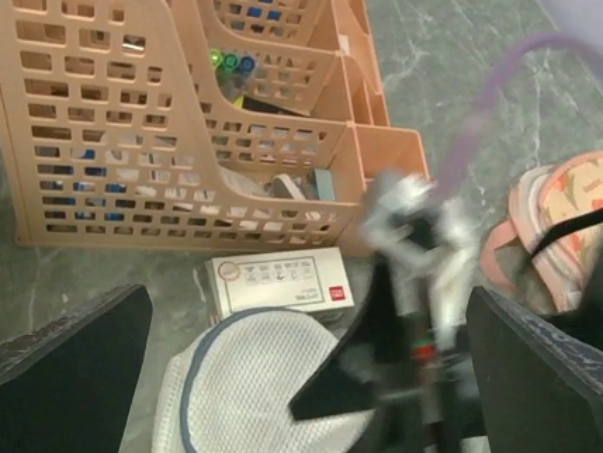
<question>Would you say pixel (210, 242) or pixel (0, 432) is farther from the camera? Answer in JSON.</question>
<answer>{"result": "pixel (210, 242)"}</answer>
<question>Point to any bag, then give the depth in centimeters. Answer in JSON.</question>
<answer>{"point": [300, 441], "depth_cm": 42.5}</answer>
